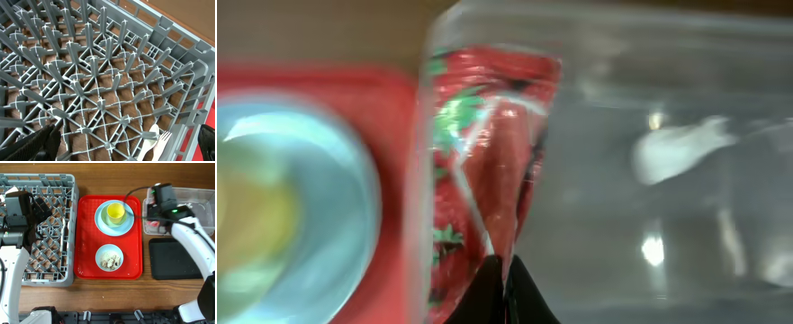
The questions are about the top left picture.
how far do I still have to push forward to be even with the white spoon at 152,129
Answer in cm.

Around 15.7 centimeters forward.

how much to nudge the hand left or right for the white spoon at 152,129
Answer in cm.

From here, 5.0 centimeters to the right.

